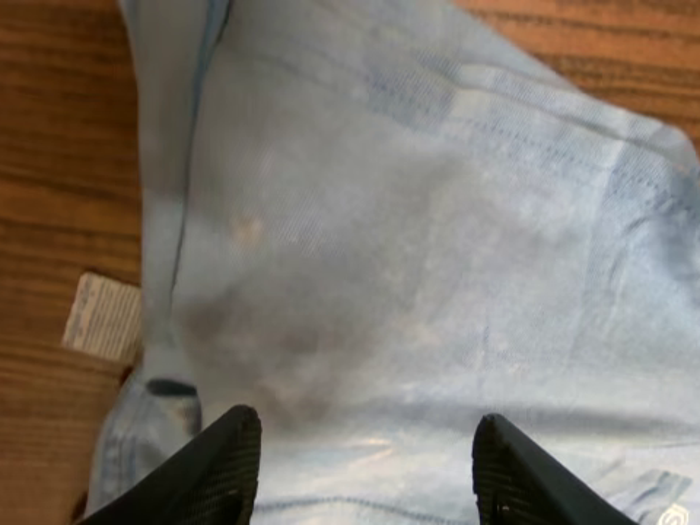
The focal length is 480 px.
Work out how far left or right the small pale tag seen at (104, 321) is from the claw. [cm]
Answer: From here, 8.1 cm left.
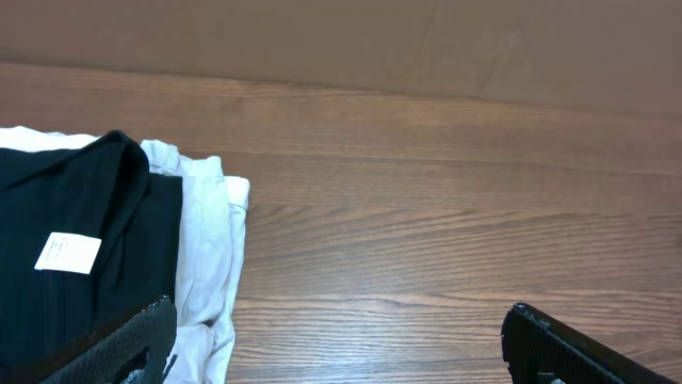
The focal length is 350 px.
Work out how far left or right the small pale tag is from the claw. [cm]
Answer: From here, 19.3 cm left.
